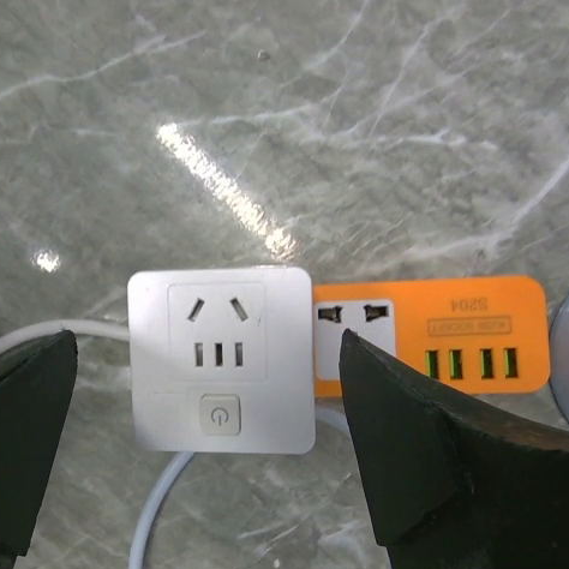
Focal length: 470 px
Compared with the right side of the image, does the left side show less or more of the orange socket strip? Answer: Less
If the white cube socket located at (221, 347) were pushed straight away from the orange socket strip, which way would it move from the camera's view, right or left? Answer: Left
